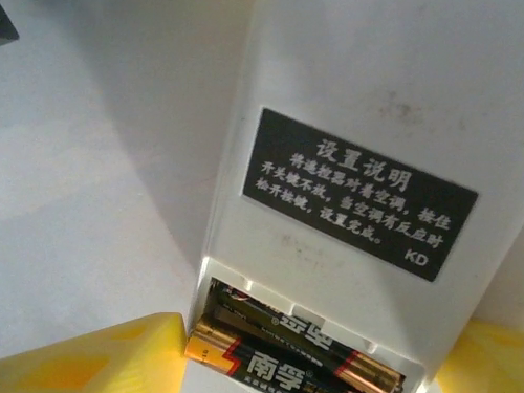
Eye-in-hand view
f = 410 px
Q1. is the remote control at pixel (395, 61) left of the jaws
A1. no

Q2. Figure out if the end effector must move up or down in its own image frame to point at the remote control at pixel (395, 61).
A2. up

